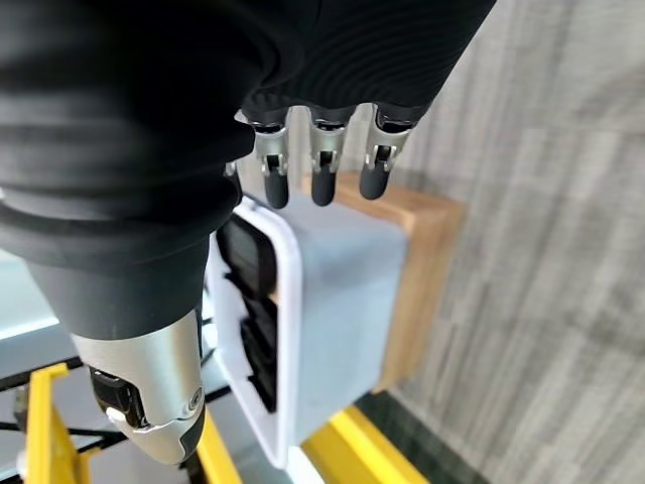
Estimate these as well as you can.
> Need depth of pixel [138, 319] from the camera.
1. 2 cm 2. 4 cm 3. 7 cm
3. 7 cm
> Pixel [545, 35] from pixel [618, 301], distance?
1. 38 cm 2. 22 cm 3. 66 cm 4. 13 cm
1. 38 cm
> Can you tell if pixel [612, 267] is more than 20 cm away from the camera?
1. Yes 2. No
1. Yes
